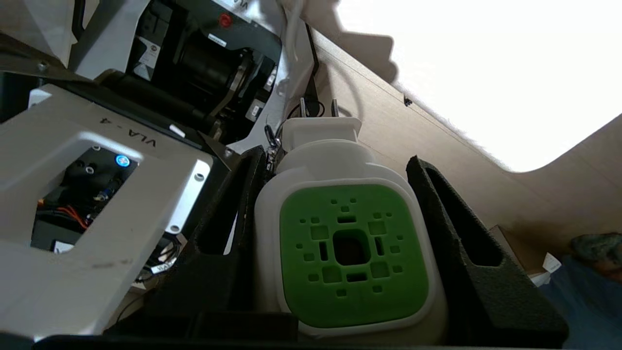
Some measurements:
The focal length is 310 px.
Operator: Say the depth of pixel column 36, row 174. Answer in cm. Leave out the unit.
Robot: 25.1
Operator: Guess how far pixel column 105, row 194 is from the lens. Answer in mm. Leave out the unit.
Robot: 389
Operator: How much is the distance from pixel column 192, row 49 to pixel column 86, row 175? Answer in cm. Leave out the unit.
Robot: 48.5
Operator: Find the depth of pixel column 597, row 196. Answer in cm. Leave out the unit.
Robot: 127.2
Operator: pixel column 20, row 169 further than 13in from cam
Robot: nope
